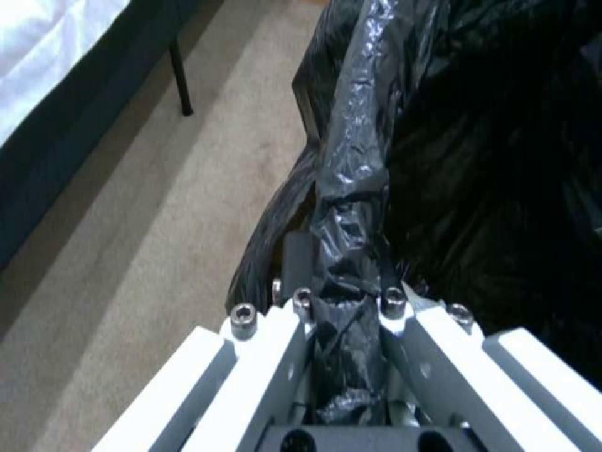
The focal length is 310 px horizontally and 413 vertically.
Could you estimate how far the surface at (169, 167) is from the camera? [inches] Roughly 29.4 in
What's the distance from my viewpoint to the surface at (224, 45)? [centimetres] Roughly 100.4 cm
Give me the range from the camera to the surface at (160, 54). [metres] Roughly 0.633 m
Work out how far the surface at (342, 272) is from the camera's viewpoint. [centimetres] Roughly 9.5 cm
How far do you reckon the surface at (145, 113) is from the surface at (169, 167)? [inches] Roughly 6.9 in
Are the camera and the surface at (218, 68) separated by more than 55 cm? Yep
